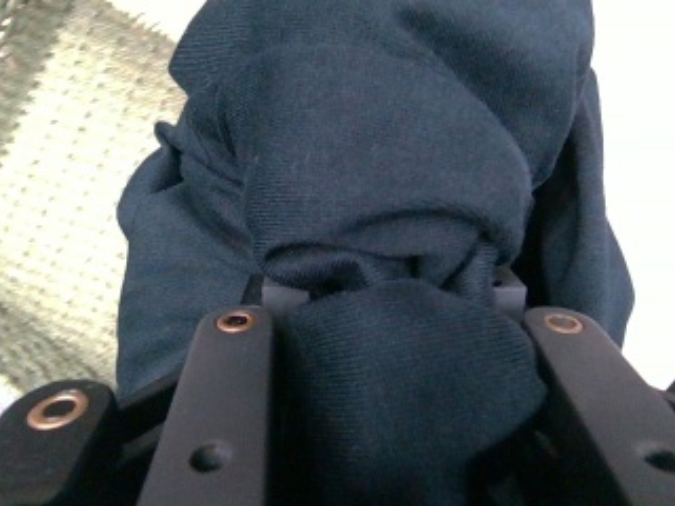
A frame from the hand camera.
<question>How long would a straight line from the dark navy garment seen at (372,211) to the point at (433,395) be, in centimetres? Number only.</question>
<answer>3.1</answer>
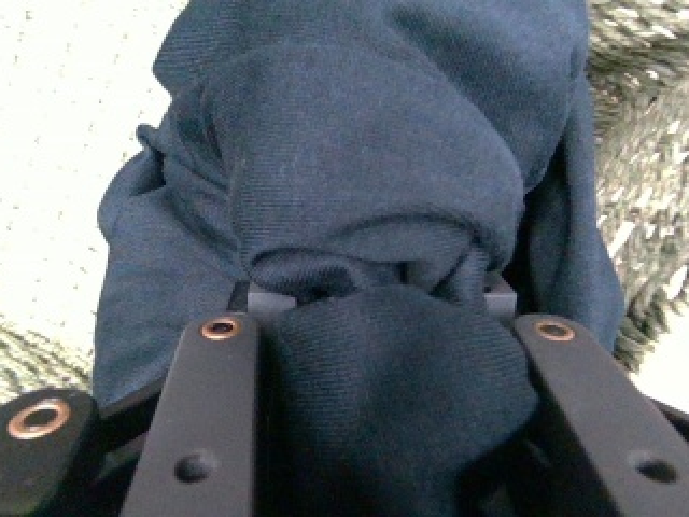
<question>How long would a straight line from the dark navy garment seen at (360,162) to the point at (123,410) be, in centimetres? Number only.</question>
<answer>5.5</answer>
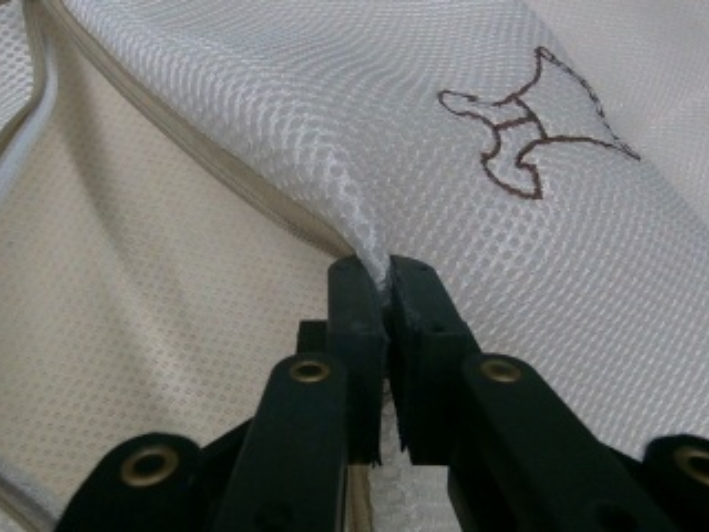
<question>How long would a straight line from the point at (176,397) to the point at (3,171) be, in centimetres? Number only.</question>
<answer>10.8</answer>
